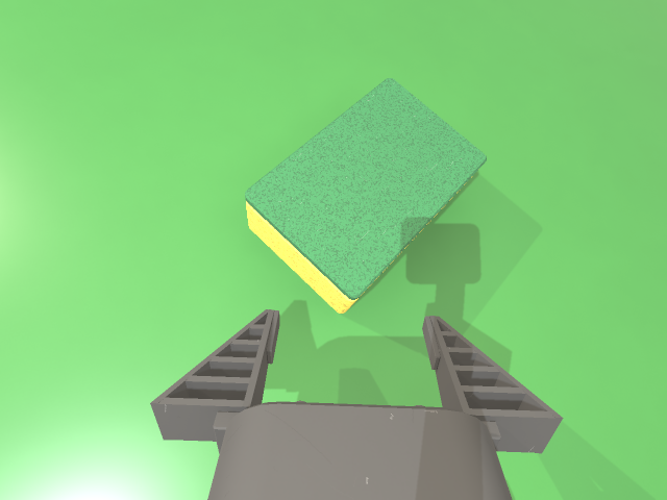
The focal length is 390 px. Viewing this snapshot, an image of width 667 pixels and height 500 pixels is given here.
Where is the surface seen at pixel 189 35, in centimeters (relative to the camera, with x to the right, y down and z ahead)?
(-9.4, -13.9, 25.4)

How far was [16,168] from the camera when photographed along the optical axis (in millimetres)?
206

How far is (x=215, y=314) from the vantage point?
0.196 metres

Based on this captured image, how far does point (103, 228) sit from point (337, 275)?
4.96 inches

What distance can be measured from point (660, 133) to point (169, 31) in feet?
1.158

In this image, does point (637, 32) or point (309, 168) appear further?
point (637, 32)

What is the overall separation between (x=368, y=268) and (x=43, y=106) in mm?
205

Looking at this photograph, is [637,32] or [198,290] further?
[637,32]

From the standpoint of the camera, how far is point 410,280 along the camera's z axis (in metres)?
0.218

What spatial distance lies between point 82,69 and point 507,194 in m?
0.270

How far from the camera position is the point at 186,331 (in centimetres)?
19.1

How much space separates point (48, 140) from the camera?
0.704 ft

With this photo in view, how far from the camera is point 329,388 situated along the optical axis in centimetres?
19.2

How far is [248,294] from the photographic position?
0.663 feet

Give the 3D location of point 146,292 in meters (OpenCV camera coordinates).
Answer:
(-0.093, 0.021, 0.195)

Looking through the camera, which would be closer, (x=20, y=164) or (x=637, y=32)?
(x=20, y=164)

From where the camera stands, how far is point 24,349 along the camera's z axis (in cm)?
17.8
